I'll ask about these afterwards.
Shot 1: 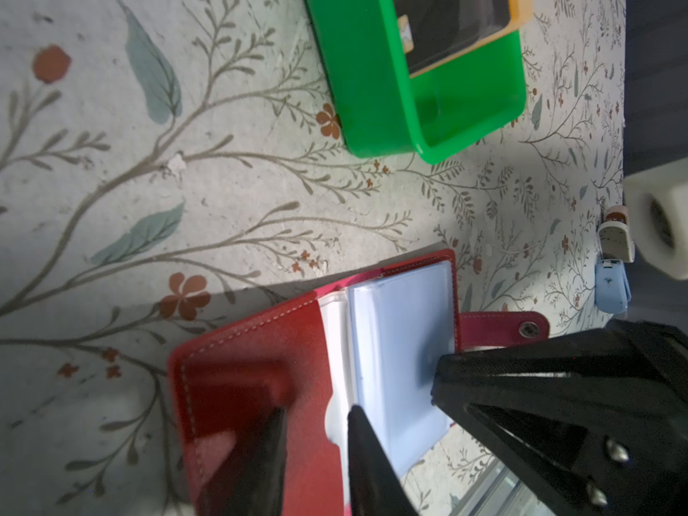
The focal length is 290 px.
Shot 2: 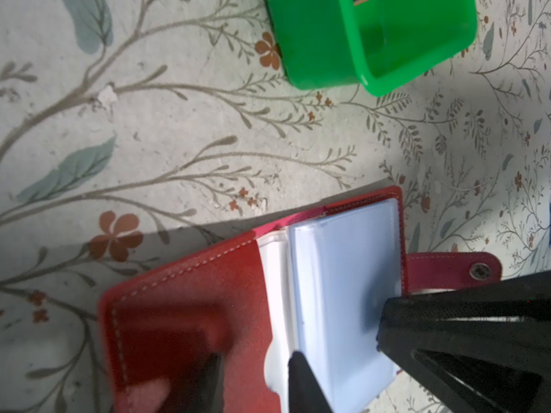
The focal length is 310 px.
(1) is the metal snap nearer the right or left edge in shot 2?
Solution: right
